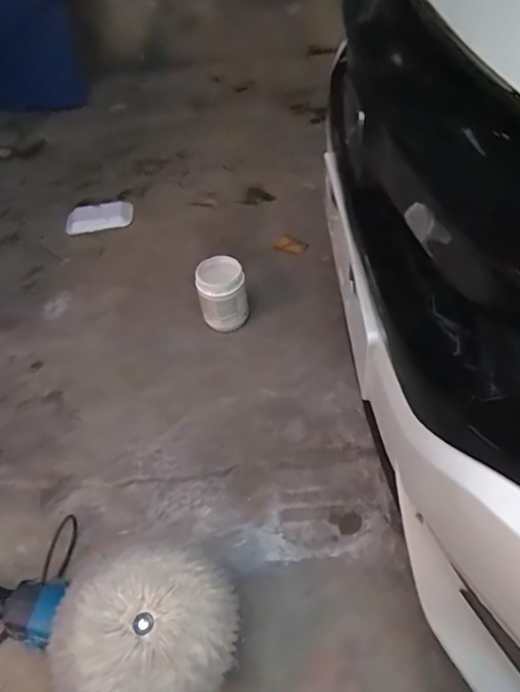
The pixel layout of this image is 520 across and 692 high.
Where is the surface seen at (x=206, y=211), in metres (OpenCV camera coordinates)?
(-0.132, -0.329, 1.300)

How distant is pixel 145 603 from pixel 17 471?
400mm

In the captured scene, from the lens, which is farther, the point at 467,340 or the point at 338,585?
the point at 338,585

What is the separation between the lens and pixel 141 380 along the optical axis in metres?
1.038

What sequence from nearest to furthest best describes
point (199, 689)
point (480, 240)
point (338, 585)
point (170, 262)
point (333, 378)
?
1. point (480, 240)
2. point (199, 689)
3. point (338, 585)
4. point (333, 378)
5. point (170, 262)

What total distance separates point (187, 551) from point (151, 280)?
0.653m

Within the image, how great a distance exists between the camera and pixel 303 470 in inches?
35.33

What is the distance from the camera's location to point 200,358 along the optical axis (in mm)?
1063

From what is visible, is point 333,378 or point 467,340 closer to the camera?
point 467,340

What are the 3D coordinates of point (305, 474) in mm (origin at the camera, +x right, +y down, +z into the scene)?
(77, 216, 893)

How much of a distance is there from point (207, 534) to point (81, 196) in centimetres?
97.2

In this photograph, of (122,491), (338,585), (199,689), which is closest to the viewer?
(199,689)

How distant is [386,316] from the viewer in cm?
54.2

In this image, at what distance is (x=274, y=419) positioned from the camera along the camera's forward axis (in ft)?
3.147

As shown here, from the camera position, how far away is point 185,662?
0.604 m

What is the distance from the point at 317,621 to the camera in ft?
2.470

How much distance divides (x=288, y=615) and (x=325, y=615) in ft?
0.174

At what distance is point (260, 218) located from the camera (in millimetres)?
1374

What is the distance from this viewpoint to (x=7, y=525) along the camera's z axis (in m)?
0.852

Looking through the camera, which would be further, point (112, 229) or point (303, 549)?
point (112, 229)

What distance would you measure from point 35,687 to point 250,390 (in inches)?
21.67

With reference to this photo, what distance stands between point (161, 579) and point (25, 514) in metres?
0.319

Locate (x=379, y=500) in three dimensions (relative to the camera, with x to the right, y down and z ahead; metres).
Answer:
(0.192, 0.248, 0.855)
